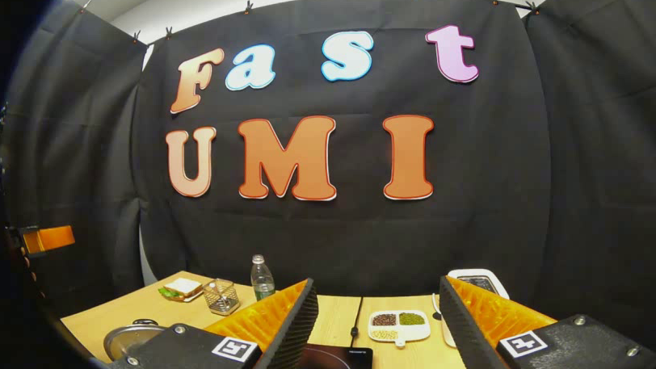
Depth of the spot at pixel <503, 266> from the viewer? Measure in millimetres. 733 millimetres from the camera.
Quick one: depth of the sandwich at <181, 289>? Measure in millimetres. It's about 704 millimetres away.
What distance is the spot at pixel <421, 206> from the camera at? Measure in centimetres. About 79.1 centimetres from the camera.
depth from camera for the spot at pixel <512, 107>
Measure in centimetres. 69.9 centimetres.
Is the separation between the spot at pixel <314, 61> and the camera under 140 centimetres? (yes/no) yes
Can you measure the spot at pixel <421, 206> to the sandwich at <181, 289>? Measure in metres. roughly 0.885 metres
